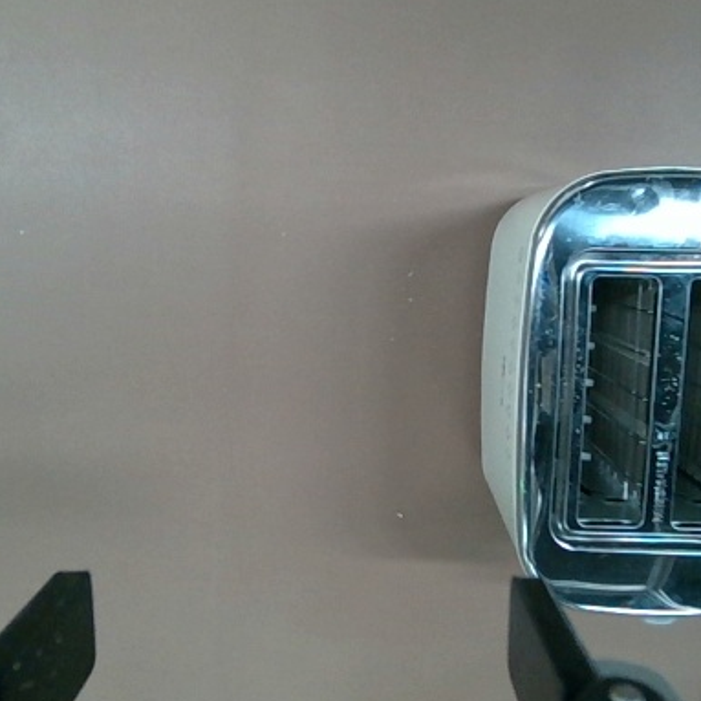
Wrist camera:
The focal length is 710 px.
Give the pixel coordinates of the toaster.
652,396
